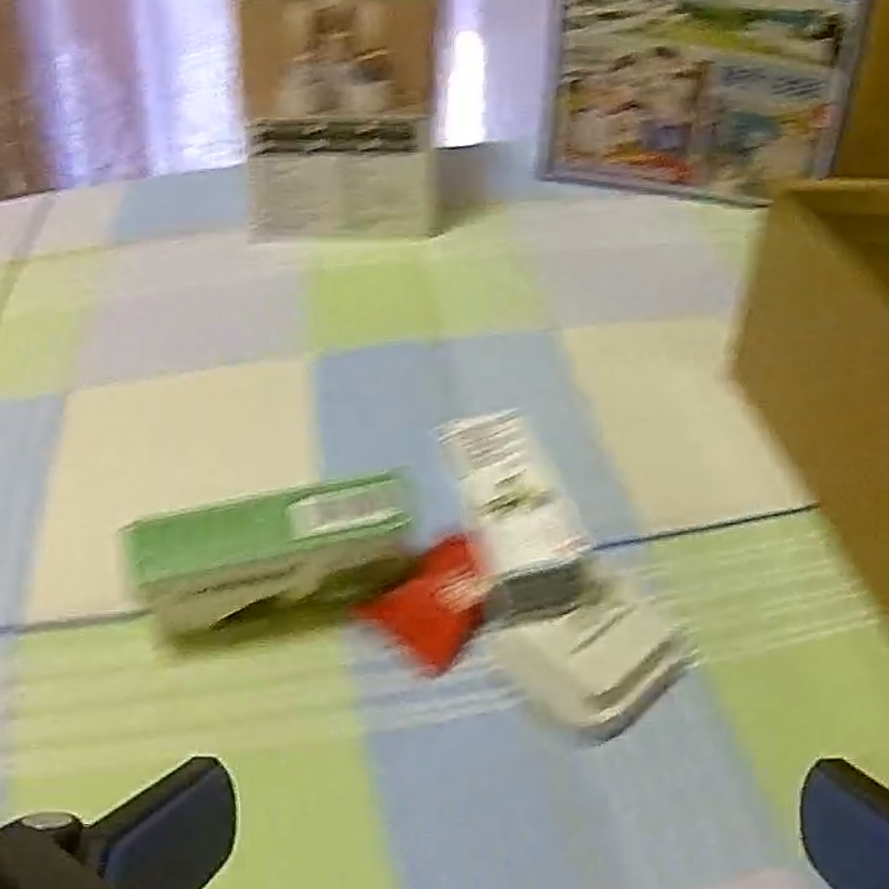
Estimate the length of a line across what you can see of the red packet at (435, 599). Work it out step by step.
Physical size ~ 3.7 cm
Edges: (410, 574), (473, 637)
Size in pixels = sqrt((473 - 410)**2 + (637 - 574)**2) = 89 px
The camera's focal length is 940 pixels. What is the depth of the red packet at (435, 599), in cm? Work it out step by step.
Depth = focal length * physical size / size in pixels = 940 * 3.7 / 89 = 39.1 cm
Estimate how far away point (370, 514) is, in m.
0.364
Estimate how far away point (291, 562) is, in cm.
35.7
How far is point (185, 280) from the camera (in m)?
0.566
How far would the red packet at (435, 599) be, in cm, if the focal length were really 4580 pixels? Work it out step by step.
Depth = focal length * physical size / size in pixels = 4580 * 3.7 / 89 = 190.4 cm
